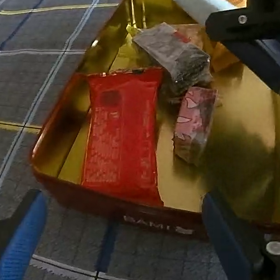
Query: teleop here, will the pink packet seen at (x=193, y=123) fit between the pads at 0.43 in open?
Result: no
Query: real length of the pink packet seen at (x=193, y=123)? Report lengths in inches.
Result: 2 in
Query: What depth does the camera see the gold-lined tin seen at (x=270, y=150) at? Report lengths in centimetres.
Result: 20 cm
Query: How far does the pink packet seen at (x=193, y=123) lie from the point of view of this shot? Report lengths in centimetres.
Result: 18 cm
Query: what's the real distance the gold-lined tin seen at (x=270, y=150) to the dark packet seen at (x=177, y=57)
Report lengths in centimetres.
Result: 11 cm
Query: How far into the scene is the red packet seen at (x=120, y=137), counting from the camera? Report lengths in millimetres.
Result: 192 mm
